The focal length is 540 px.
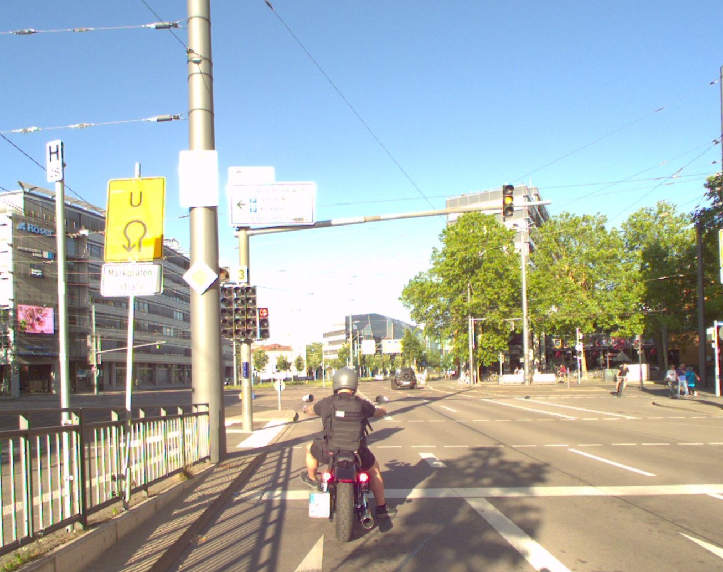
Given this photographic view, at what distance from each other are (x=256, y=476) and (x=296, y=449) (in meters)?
2.76

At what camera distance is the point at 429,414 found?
18.6 metres

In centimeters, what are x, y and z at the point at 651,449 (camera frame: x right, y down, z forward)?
(549, 310, 1021)

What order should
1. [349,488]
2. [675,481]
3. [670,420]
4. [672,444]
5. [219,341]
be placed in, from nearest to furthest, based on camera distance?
[349,488]
[675,481]
[219,341]
[672,444]
[670,420]

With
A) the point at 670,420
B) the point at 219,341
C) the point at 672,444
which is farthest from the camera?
the point at 670,420

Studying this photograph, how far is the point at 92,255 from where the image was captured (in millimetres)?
5257

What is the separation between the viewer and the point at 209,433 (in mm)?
8186

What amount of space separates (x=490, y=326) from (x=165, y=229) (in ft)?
210

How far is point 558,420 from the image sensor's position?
1648cm

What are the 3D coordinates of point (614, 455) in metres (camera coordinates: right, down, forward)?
(4.50, 3.02, 9.53)

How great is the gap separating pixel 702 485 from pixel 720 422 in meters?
10.4

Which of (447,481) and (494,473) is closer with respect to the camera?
(447,481)

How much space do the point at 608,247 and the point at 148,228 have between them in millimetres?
68523

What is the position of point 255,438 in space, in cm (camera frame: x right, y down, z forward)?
(-249, 349, 1191)

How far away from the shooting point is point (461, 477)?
7.46 metres

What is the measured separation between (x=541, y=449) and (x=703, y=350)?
30182 millimetres

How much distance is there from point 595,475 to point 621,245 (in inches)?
2520

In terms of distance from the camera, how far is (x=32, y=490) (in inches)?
128

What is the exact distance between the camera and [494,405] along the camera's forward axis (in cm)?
2325

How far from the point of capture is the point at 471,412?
19858 mm

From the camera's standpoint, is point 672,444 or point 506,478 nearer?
point 506,478

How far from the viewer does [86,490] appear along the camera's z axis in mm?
3957
